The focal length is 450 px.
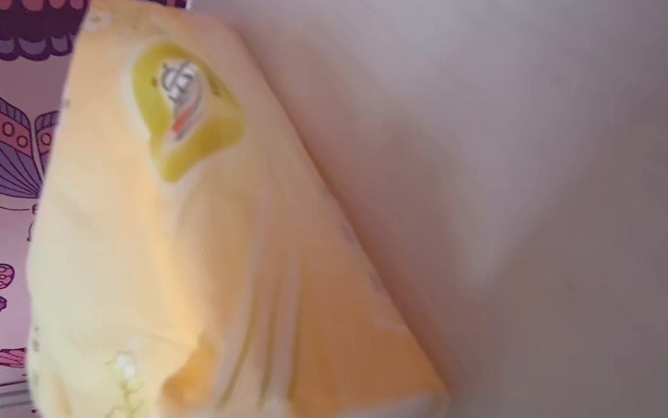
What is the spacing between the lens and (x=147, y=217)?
0.284ft

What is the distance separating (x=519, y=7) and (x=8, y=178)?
50.1 centimetres

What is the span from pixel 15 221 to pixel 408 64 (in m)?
0.532

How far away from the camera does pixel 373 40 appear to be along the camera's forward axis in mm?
92

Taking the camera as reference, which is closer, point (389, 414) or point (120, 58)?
point (389, 414)

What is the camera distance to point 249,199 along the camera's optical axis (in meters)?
0.084

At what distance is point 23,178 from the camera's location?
441mm

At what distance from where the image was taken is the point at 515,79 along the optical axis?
2.65 inches

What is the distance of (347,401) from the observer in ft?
0.231

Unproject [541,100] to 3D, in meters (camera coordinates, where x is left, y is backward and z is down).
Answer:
(-0.028, -0.064, -0.013)

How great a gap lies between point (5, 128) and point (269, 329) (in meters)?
0.433

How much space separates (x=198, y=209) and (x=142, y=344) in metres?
0.027

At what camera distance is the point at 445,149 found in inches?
3.04

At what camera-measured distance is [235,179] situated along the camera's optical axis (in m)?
0.085

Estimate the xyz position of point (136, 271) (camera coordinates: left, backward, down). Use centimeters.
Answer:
(3.9, -8.6, 1.2)

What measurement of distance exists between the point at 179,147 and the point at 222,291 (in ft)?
0.093

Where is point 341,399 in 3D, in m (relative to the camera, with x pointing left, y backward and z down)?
(-0.001, -0.070, 0.029)

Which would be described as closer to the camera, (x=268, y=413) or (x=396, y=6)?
(x=268, y=413)

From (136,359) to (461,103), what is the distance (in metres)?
0.072

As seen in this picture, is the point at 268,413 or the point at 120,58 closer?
the point at 268,413

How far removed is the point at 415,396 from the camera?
0.074 meters
